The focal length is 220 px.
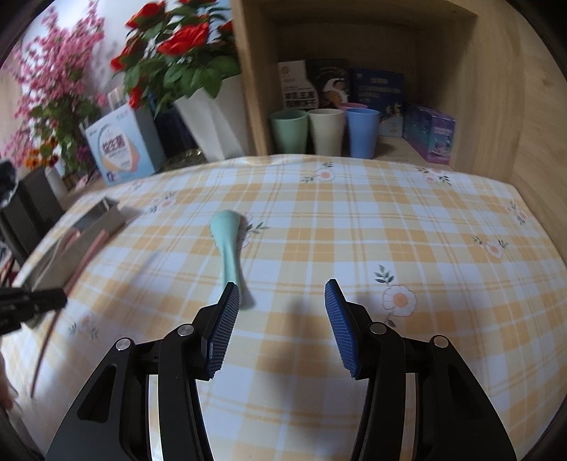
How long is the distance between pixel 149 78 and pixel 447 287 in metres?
0.496

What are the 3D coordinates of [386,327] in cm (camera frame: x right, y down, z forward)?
(4.2, 3.6, 7.3)

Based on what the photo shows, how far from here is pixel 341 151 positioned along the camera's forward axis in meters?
0.423

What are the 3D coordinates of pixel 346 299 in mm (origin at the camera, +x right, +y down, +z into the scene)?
(53, 51, 164)

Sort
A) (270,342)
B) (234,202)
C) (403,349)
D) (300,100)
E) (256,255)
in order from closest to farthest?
(403,349) → (270,342) → (256,255) → (234,202) → (300,100)

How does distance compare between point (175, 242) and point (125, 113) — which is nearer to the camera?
point (175, 242)

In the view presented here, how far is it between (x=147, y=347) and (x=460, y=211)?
351mm

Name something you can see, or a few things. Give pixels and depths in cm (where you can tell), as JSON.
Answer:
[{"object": "mint spoon", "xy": [229, 248], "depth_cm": 21.6}, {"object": "tray", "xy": [96, 220]}]

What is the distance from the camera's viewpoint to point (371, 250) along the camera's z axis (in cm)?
19.9

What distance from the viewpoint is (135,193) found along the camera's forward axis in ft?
1.322

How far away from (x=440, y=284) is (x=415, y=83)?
642 mm

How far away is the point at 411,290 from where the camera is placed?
0.157 meters

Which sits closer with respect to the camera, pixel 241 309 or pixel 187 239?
pixel 241 309

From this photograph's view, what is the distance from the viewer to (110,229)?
28.1 centimetres

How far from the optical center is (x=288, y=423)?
0.322ft

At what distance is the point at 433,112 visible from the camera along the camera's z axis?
35.1 centimetres

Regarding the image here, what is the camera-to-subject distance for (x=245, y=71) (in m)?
0.268

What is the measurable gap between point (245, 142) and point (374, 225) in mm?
294
